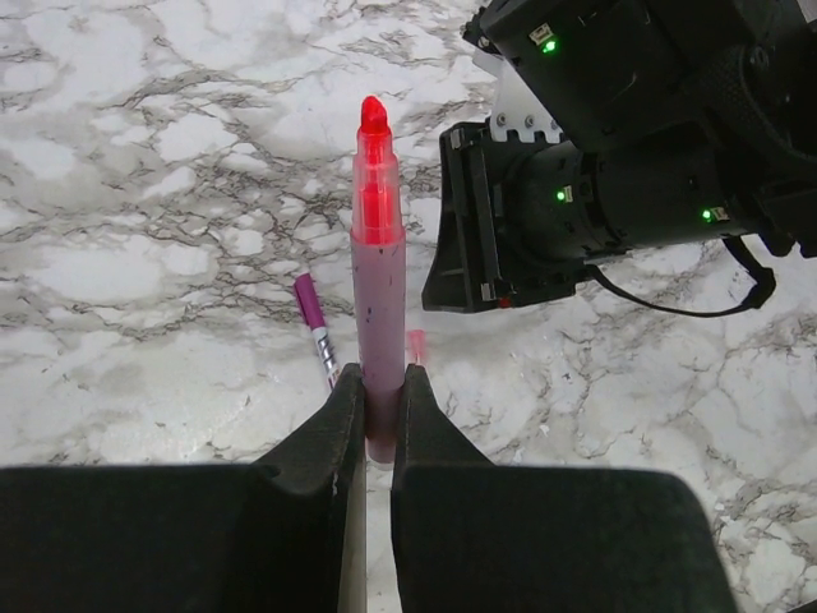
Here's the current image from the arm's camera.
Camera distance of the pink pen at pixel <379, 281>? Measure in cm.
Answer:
10.1 centimetres.
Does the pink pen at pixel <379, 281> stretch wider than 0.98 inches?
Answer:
Nope.
